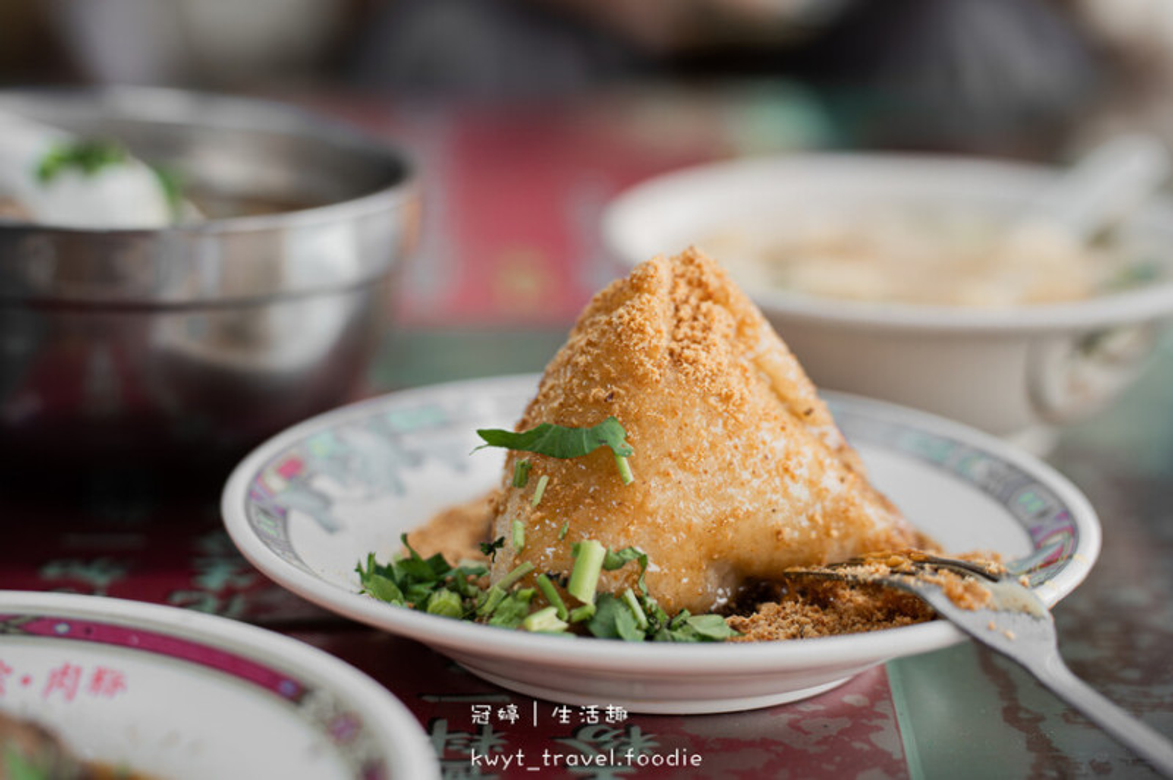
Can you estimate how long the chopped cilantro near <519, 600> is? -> 68 mm
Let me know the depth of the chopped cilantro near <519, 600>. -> 347 mm
